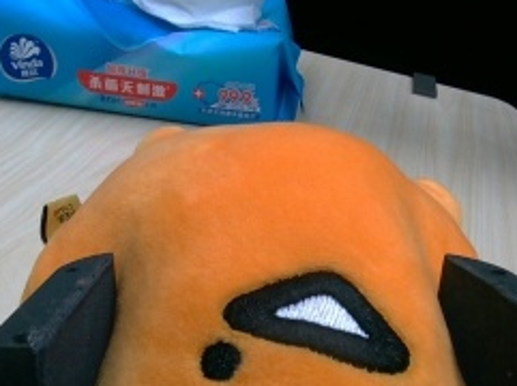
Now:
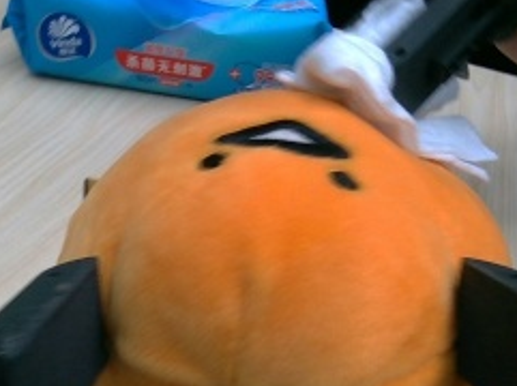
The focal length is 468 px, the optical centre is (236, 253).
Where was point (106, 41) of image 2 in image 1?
[67, 62]
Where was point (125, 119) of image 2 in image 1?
[88, 139]
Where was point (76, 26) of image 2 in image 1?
[37, 48]
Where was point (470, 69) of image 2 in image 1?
[438, 88]
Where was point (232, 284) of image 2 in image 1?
moved
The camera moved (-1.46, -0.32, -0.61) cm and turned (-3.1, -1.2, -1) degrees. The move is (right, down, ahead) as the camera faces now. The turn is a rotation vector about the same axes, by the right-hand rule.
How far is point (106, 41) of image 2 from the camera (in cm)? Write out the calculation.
In image 1: (67, 62)
Lens distortion: small
Without the rotation = (67, 62) rotated by (3.1, 1.2, 1) degrees = (78, 30)
Disparity in x = 78 − 106 = -28 px
Pixels from centre = 78 − 236 = -158 px
Depth = (focal length × move right − pixels from centre × move ahead) ÷ disparity = (468 × (-1.46) − (-158) × (-0.61)) ÷ (-28) = (-683.28 − 96.38) ÷ (-28) = -779.66 ÷ (-28) = 27.8 cm
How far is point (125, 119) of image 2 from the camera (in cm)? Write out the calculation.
In image 1: (88, 139)
Lens distortion: small
Without the rotation = (88, 139) rotated by (3.1, 1.2, 1) degrees = (99, 110)
Disparity in x = 99 − 125 = -26 px
Pixels from centre = 99 − 236 = -137 px
Depth = (focal length × move right − pixels from centre × move ahead) ÷ disparity = (468 × (-1.46) − (-137) × (-0.61)) ÷ (-26) = (-683.28 − 83.57) ÷ (-26) = -766.85 ÷ (-26) = 29.5 cm
